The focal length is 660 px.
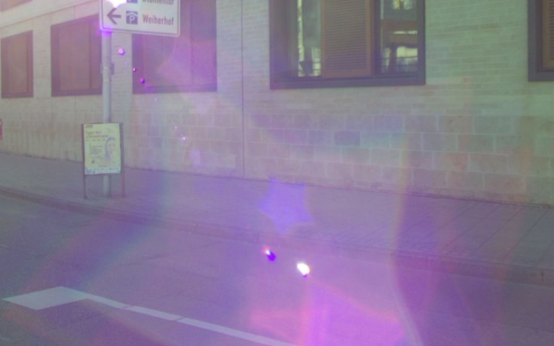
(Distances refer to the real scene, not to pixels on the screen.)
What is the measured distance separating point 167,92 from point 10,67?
393 inches

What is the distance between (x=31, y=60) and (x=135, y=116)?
6.83 metres

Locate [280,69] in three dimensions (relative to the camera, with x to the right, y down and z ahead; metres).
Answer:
(0.05, -1.91, 12.57)

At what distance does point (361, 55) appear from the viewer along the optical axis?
37.5 ft

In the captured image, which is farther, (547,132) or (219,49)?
(219,49)

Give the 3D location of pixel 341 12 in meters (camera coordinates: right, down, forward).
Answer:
(1.09, -2.71, 11.62)

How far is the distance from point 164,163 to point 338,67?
4.98 m

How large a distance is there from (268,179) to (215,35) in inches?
120

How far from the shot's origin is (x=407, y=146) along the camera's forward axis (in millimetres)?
10906

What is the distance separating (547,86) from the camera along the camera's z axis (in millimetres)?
9659

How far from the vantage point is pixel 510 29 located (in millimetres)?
9838

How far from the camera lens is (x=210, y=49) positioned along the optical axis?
13.8m

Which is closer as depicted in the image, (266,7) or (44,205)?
(44,205)

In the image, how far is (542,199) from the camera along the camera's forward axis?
9830 millimetres

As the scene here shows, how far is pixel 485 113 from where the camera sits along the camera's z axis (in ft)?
33.3

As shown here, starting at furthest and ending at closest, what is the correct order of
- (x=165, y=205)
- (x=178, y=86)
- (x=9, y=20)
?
(x=9, y=20) > (x=178, y=86) > (x=165, y=205)

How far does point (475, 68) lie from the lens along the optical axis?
33.3 ft

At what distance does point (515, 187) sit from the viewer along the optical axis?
10.00 meters

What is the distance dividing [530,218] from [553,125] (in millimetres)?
1314

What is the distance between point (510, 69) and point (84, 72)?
1133cm

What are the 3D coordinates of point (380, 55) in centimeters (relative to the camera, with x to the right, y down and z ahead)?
(170, -194, 1147)

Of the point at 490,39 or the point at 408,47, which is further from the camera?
the point at 408,47

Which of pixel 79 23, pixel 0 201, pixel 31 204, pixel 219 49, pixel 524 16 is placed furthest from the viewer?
pixel 79 23
